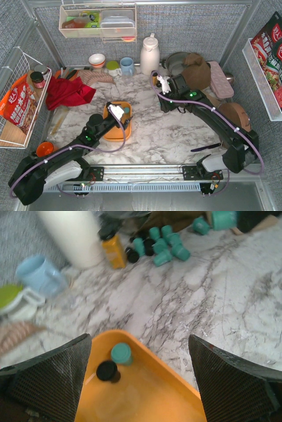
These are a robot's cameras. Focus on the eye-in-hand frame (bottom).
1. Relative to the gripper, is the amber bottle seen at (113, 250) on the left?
yes
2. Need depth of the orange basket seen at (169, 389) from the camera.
277 millimetres or so.
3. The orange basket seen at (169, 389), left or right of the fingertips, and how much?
Just about 53 millimetres right.
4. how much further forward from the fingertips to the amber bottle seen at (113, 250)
327 millimetres from the fingertips.
